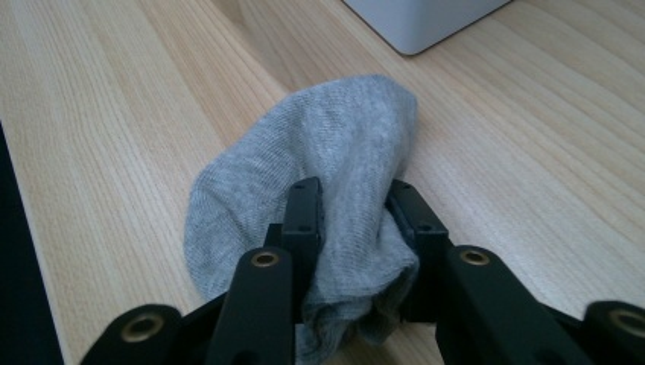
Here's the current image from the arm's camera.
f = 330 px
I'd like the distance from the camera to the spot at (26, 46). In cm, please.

About 17.5cm.

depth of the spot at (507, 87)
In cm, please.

About 13.3cm.

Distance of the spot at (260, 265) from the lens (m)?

About 0.066m.

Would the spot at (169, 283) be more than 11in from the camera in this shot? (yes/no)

No.

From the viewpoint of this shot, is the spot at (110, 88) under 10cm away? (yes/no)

No.

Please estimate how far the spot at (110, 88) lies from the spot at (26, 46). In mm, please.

About 66mm.

